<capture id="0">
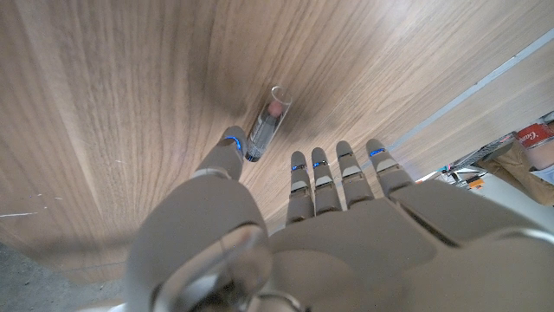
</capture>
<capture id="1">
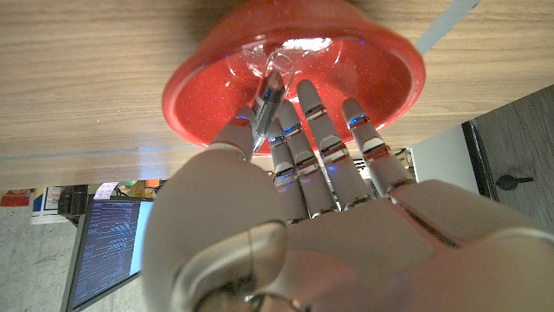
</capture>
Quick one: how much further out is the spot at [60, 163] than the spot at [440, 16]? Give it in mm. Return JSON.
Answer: {"estimate_mm": 227}
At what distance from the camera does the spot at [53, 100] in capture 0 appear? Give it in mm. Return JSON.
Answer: {"estimate_mm": 121}
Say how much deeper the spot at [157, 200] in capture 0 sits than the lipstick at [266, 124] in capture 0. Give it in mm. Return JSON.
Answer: {"estimate_mm": 96}
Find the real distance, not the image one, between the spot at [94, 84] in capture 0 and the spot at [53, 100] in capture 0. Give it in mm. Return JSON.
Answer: {"estimate_mm": 29}
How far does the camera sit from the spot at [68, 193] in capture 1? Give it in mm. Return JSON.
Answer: {"estimate_mm": 710}
